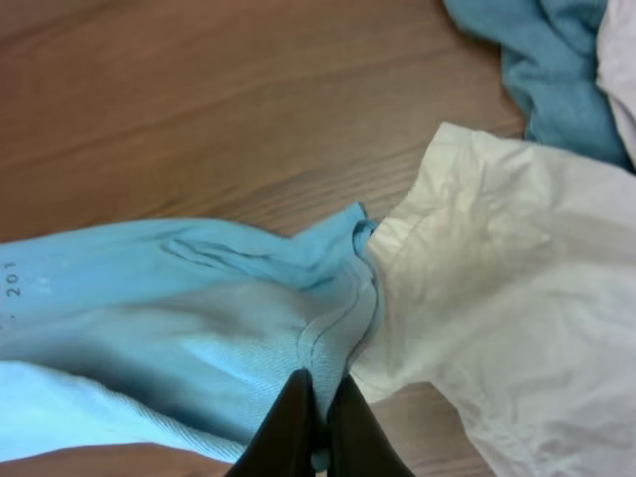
<question>What distance separates pixel 476,337 from the camera?</question>
<answer>358 millimetres</answer>
<question>How much farther from the viewer is pixel 436,123 than pixel 529,61?</question>
<answer>53 millimetres</answer>
<question>I want to know how far pixel 232,346 is from the camera.</question>
<answer>405 millimetres</answer>
